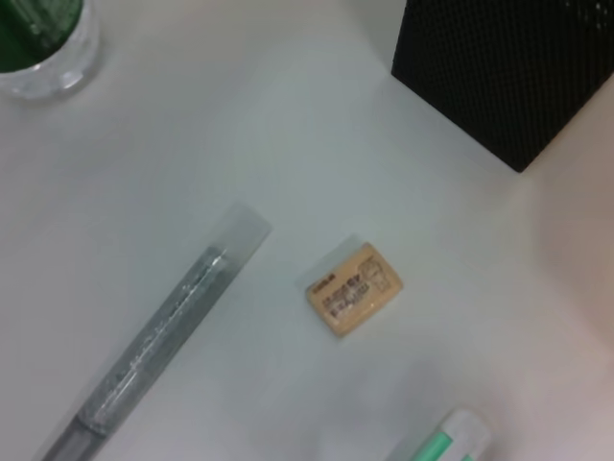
Question: What distance is pixel <95, 52> from the camera at? I need it in centimetres. Roughly is fine. Write numbers in words.
Answer: Twenty-five centimetres

Question: What's the camera depth reading for the glue stick at pixel <463, 439>? I need it in centimetres. Roughly is fine. Write numbers in words.
Answer: Twenty-one centimetres

Question: i need the depth for the eraser at pixel <356, 289>
I need it in centimetres. Roughly is fine. Write numbers in words.
Answer: Twenty-two centimetres

Question: Is the camera more than 34 centimetres away from pixel <407, 325>?
Answer: No

Question: The eraser at pixel <356, 289> is how far from the glue stick at pixel <463, 439>? I need it in centimetres. Roughly is fine. Write numbers in words.
Answer: Six centimetres

